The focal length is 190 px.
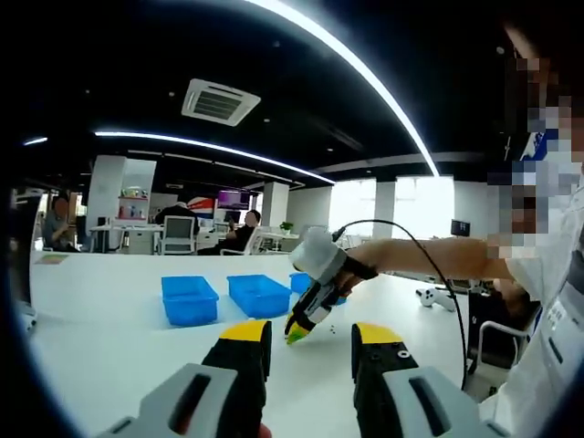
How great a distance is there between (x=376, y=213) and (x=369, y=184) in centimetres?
77.5

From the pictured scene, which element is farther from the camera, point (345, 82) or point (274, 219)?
point (274, 219)

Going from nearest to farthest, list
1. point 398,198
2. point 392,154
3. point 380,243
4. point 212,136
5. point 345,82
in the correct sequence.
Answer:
point 380,243 → point 345,82 → point 212,136 → point 392,154 → point 398,198

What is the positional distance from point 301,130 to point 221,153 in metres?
2.182

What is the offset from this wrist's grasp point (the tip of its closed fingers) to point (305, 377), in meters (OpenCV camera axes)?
(0.001, 0.153, 0.101)

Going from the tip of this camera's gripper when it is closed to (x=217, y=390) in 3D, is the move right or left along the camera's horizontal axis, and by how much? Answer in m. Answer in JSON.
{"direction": "left", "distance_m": 0.028}

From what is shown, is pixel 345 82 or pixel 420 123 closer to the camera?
pixel 345 82

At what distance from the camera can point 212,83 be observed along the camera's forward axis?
142.7 cm

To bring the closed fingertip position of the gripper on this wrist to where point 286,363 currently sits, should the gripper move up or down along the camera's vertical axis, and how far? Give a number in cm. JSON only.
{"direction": "down", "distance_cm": 14.9}

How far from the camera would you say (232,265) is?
2.956ft

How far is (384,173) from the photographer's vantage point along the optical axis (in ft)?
13.829

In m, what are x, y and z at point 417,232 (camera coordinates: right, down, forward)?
(2.406, -0.077, 3.712)

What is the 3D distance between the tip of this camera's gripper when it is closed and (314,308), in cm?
18.8

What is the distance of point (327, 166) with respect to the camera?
182.82 inches

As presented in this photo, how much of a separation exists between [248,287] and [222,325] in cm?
20.2

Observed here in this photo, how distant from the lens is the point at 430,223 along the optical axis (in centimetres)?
352.4

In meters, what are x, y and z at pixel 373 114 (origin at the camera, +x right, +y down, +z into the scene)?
(0.990, -1.780, 2.319)

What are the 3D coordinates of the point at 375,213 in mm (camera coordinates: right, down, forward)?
(1644, -539, 4385)

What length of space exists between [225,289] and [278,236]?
354.2cm

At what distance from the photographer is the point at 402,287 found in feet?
2.411

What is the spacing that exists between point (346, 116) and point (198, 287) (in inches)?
115.77

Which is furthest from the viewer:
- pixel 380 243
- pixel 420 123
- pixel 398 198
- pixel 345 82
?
pixel 398 198

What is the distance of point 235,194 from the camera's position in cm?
316.3

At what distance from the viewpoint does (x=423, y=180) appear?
11.945 feet

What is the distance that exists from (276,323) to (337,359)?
163 mm

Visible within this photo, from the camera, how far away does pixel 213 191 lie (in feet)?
16.952

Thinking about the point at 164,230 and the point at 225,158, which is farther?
the point at 225,158
